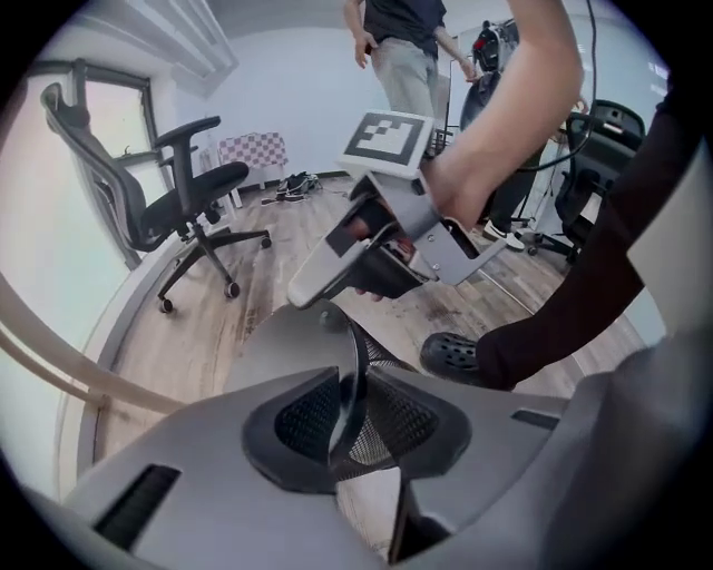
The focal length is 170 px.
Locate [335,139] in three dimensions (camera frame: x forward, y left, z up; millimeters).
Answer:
(2081, 267, 2236)

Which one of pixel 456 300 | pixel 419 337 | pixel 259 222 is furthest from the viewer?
pixel 259 222

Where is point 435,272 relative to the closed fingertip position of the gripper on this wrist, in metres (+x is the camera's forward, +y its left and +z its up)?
(0.019, -0.058, 0.065)

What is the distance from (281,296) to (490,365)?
676mm

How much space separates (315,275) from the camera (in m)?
0.143

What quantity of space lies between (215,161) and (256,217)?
2.528 feet

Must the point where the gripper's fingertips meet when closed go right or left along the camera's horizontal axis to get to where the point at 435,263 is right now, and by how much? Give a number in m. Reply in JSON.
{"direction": "right", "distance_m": 0.057}

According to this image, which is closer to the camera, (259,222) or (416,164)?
(416,164)

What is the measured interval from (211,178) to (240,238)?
1.271 ft

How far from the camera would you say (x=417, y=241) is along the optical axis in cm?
12.5

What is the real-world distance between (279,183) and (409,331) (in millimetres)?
2945

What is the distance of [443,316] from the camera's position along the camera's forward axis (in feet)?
1.741

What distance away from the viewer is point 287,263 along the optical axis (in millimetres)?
776

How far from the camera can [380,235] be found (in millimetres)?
133

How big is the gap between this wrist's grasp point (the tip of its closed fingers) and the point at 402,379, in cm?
3.4

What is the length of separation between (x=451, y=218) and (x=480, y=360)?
358mm

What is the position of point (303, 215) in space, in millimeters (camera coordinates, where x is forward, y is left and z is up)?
(1244, 394, 560)

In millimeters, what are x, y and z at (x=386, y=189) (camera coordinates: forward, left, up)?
(107, -23, 67)

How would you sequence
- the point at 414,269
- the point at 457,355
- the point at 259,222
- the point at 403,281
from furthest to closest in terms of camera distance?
the point at 259,222 > the point at 457,355 > the point at 403,281 > the point at 414,269

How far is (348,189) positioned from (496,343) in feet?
6.627

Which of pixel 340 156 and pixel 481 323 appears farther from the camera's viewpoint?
pixel 481 323

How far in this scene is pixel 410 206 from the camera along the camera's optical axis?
0.354ft

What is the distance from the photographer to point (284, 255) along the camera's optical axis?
32.47 inches

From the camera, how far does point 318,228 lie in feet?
3.432

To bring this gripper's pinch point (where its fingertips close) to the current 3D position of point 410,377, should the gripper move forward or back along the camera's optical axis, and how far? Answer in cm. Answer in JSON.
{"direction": "back", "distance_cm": 2.9}

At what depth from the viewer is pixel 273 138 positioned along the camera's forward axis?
5.009 feet

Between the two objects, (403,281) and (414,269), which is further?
(403,281)
